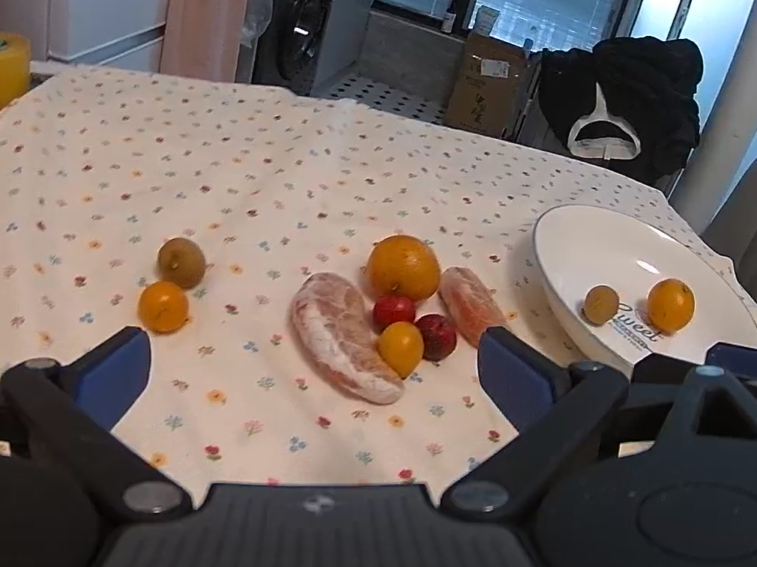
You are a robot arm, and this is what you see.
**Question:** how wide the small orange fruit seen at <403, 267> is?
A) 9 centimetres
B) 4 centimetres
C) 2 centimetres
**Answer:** B

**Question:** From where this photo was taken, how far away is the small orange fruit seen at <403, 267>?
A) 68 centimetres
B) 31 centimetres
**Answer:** B

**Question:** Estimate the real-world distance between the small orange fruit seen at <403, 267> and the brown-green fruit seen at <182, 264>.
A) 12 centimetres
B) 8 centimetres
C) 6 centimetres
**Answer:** A

